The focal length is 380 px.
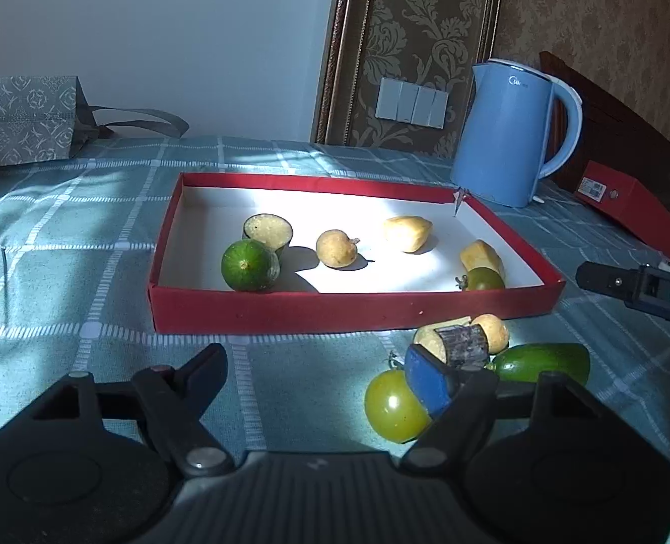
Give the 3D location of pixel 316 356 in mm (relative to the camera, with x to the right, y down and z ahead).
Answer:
(-10, 49, 213)

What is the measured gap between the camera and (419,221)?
0.340 m

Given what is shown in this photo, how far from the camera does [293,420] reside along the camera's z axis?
0.560 ft

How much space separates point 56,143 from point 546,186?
0.966 meters

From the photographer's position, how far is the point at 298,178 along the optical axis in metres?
0.367

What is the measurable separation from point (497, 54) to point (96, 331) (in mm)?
1030

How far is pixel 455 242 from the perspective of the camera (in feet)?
1.243

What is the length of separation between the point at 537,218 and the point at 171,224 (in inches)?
21.11

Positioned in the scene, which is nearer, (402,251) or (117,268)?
(117,268)

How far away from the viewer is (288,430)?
166 mm

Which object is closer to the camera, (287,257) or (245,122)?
(287,257)

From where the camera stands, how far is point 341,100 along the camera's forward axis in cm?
69.9

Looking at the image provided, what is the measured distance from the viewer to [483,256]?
30.4cm

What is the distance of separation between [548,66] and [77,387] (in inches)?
46.45

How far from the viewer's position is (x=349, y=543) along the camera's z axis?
0.138 feet

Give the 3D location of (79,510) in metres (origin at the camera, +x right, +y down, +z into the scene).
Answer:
(-0.039, 0.038, 0.039)

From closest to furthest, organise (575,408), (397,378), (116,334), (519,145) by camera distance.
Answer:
(575,408) → (397,378) → (116,334) → (519,145)

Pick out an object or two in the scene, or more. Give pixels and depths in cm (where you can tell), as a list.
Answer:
- cut stub (462,345): 19.7 cm
- small yellow fruit (492,332)
- small green tomato (485,280): 26.4 cm
- yellow-green tomato (391,407): 15.9 cm
- red tray (278,314): 20.8 cm
- blue kettle (505,136): 52.5 cm
